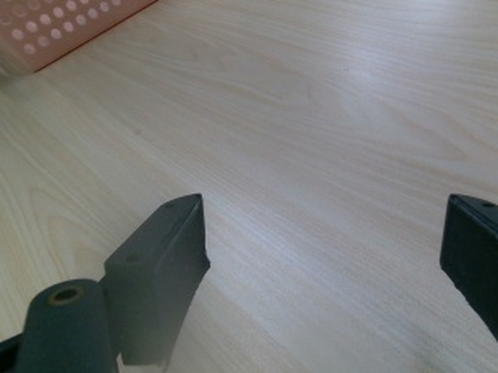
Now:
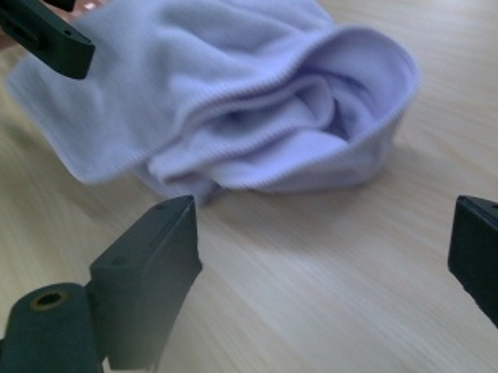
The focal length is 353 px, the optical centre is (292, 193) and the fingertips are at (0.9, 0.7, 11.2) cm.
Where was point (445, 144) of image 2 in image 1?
[399, 113]
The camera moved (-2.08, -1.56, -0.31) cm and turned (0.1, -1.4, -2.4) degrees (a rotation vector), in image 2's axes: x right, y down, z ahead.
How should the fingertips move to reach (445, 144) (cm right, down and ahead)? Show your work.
Match in image 1: (399, 113)
Lens distortion: small
With the camera's turn undone = (399, 113) rotated by (-0.1, 1.4, 2.4) degrees = (412, 118)
Shift in x = 412 - 445 = -33 px
Pixels from centre = 412 - 292 = 120 px
Depth = (focal length · move right - pixels from centre · move ahead) / shift = (353 · (-2.08) - 120 · (-0.31)) / (-33) = (-734.24 - (-37.2)) / (-33) = -697.04 / (-33) = 21.1 cm
Right of the camera = (x - centre x) · depth / focal length = (445 - 292) · 21.1 / 353 = 9.1 cm
Down from the camera = (y - centre y) · depth / focal length = (144 - 193) · 21.1 / 353 = -2.9 cm
Offset = (right, down, depth) - fingertips = (9.1, -2.9, 21.1) - (0.9, 0.7, 11.2) = (8.2, -3.6, 9.9) cm
Would closing now pinch that exact spot? no
